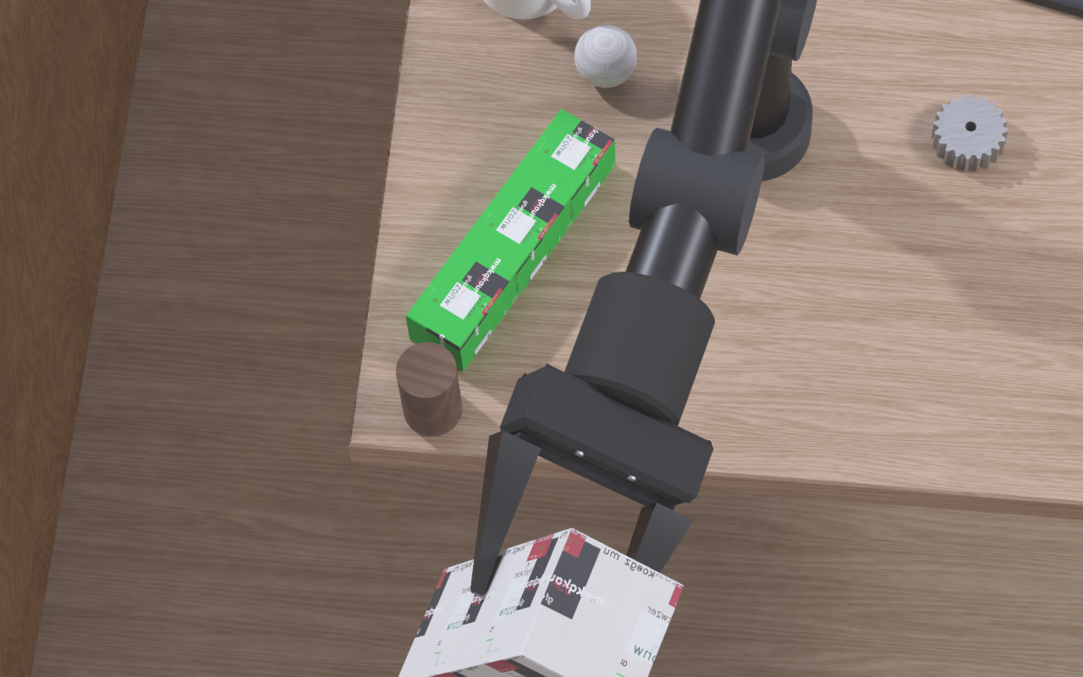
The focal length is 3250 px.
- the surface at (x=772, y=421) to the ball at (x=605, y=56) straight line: 0.28 m
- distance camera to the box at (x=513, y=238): 2.14 m
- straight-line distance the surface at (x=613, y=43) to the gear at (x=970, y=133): 0.25 m
